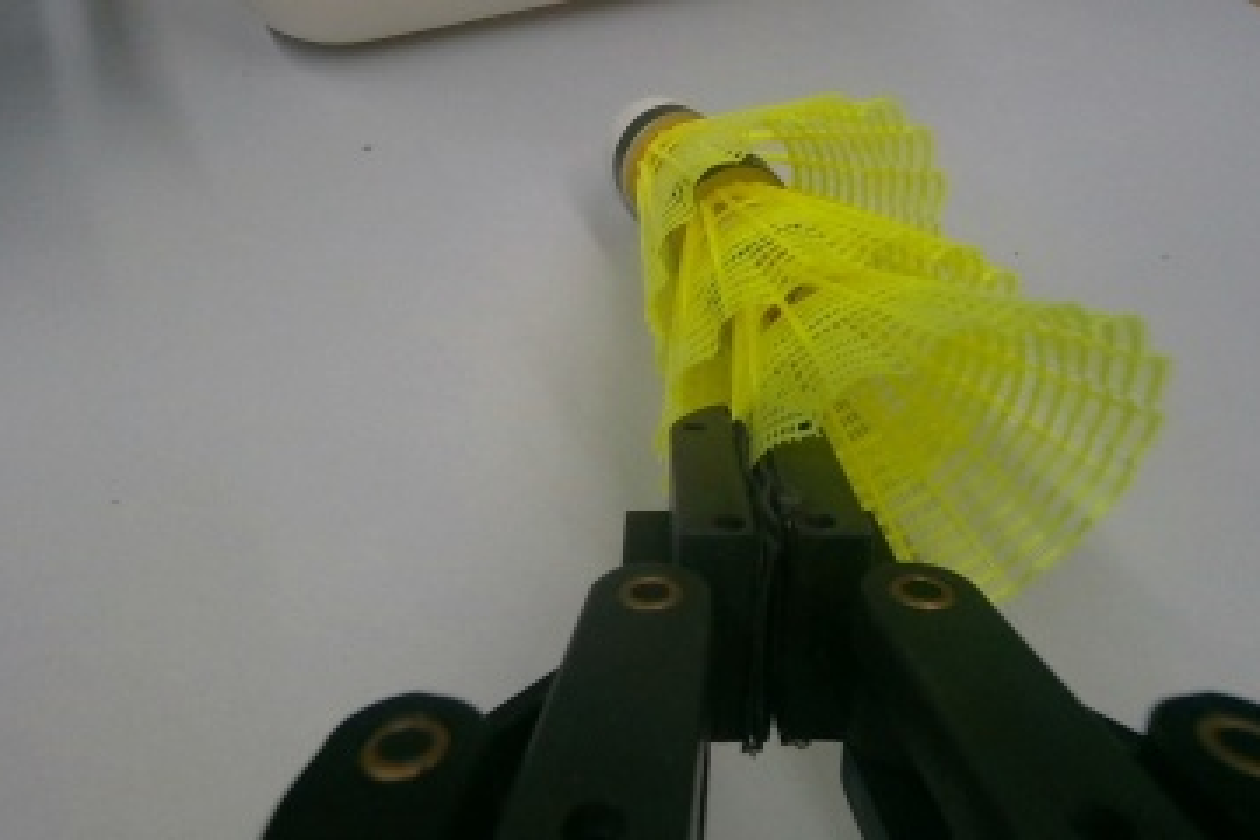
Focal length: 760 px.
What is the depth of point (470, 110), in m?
0.22
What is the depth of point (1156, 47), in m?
0.24
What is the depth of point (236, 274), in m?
0.18
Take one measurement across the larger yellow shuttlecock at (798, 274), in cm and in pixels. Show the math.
True span ≈ 12.7 cm
Edges: (617, 171), (1134, 465)
Span in the image = √((1134 − 617)² + (465 − 171)²) = 595 px
